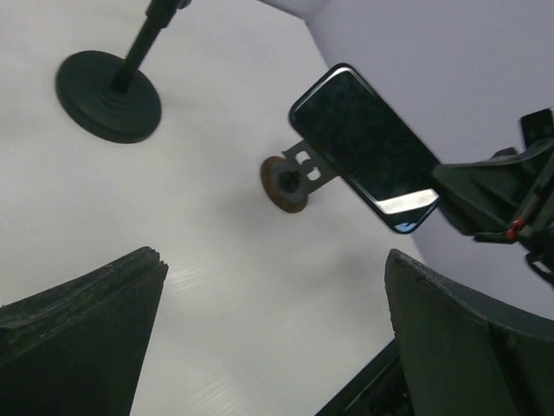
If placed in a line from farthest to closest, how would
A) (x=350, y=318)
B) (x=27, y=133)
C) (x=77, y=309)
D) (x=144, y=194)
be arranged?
(x=350, y=318), (x=144, y=194), (x=27, y=133), (x=77, y=309)

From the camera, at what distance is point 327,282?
545 millimetres

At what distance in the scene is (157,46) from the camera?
0.52 meters

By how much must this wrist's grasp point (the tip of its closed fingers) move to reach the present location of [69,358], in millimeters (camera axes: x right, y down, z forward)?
(-46, 17, -63)

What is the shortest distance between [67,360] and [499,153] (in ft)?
1.35

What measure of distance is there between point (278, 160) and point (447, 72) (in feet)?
1.44

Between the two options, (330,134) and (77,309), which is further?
(330,134)

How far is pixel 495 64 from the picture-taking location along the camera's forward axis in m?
0.70

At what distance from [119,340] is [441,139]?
793 millimetres

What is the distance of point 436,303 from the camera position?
0.312ft

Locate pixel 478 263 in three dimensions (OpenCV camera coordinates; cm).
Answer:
(41.2, 11.4, 75.6)

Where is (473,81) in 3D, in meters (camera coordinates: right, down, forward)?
(0.387, -0.247, 0.727)

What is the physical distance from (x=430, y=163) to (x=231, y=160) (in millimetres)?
277

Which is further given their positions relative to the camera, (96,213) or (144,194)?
(144,194)

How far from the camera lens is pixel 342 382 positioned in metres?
0.48

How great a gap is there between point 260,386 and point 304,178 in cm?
26.9

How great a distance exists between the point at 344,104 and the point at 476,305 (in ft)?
0.84

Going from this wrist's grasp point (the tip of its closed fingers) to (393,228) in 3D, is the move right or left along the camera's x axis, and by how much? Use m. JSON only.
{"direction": "right", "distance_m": 0.103}

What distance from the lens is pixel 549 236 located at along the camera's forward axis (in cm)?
33.2

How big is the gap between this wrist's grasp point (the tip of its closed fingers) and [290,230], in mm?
390

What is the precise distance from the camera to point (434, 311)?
0.317 ft

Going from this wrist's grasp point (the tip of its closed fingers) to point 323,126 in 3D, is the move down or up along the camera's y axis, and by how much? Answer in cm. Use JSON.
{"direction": "up", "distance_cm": 8.6}

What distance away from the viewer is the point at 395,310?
132 millimetres

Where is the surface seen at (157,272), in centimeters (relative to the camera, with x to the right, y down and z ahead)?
(-4.5, 2.4, 14.3)

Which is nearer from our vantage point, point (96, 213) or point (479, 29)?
point (96, 213)

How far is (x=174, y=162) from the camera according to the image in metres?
0.45

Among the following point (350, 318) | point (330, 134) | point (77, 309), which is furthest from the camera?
point (350, 318)
